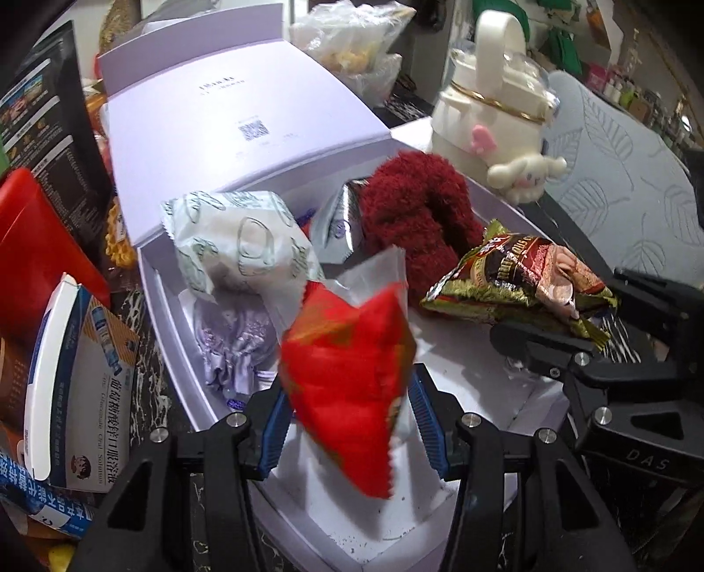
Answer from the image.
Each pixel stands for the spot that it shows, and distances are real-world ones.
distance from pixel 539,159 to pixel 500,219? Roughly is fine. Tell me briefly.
It's about 6 cm.
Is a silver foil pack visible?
yes
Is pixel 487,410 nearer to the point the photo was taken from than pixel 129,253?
yes
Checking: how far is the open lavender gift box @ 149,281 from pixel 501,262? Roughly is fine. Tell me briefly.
I'd say 18 cm.
